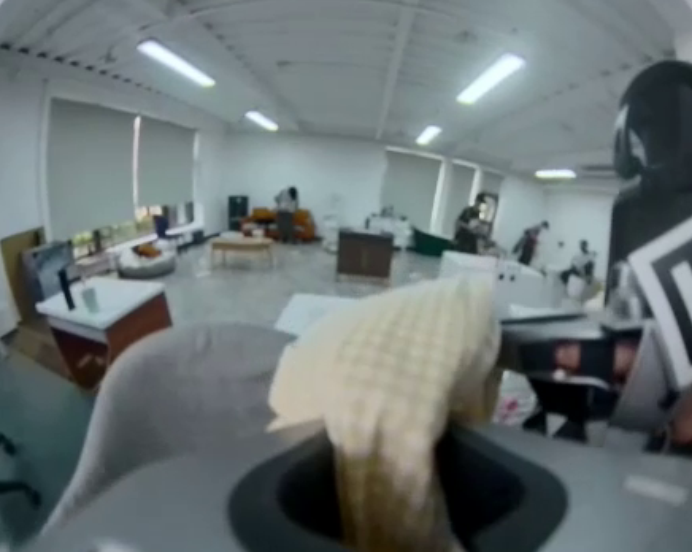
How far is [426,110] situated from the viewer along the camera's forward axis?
3.435 m

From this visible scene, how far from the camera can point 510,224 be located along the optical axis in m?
5.026

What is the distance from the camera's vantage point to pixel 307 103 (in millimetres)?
3891

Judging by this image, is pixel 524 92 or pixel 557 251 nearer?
pixel 524 92

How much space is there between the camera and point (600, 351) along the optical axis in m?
0.081

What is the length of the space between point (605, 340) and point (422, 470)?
120mm

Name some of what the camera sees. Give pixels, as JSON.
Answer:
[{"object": "clothing", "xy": [392, 364]}]

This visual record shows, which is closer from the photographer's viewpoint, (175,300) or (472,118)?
(175,300)

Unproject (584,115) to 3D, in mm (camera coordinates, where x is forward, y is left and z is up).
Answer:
(1745, -2786, 2111)

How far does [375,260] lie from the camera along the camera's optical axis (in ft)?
10.430

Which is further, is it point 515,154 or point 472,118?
point 515,154

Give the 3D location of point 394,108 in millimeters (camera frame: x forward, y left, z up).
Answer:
(3658, -732, 2924)

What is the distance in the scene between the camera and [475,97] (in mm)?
2016

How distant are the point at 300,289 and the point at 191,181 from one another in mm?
3918

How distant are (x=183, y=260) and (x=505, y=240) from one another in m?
6.903

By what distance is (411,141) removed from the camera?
4.901m

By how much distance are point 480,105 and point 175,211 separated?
5.741m

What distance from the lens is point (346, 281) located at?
11.395 feet
